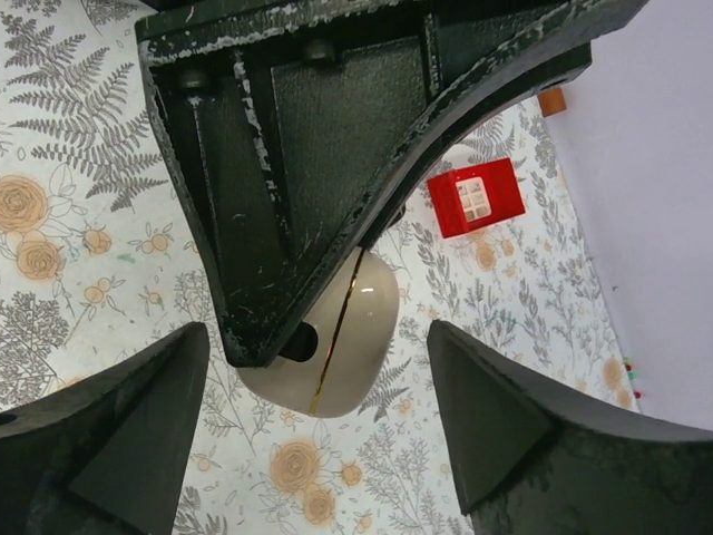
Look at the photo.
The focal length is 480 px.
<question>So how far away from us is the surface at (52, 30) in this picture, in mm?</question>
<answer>About 337 mm.</answer>
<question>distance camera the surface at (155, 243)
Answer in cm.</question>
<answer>About 35.8 cm.</answer>
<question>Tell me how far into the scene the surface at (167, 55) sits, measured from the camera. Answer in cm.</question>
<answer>About 10.0 cm.</answer>
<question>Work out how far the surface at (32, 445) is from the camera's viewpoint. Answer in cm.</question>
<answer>About 5.8 cm.</answer>
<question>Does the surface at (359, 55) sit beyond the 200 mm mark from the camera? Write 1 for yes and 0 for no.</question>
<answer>0</answer>
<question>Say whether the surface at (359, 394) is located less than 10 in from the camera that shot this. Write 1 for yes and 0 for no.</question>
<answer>1</answer>
